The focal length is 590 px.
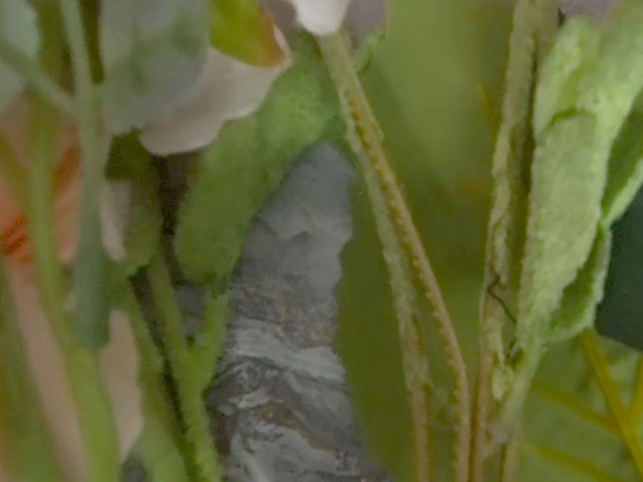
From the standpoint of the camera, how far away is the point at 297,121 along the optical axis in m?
0.106

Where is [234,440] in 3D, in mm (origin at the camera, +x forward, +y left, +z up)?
(117, 16, -36)

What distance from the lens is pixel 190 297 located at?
119mm

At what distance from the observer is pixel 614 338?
93mm

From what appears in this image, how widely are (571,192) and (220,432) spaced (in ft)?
0.254

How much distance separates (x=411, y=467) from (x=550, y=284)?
0.136 ft

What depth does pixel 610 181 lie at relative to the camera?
0.275ft

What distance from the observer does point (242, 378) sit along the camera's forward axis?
0.120 m

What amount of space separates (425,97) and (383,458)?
64 mm

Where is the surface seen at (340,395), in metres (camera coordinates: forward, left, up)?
(0.116, -0.004, -0.028)

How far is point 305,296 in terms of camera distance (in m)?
0.120

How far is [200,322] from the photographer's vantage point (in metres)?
0.117

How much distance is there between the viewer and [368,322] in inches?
4.41

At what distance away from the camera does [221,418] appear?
119 millimetres

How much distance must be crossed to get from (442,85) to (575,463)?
0.231 feet

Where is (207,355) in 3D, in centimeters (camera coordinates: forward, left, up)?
(10.8, 1.8, -1.9)
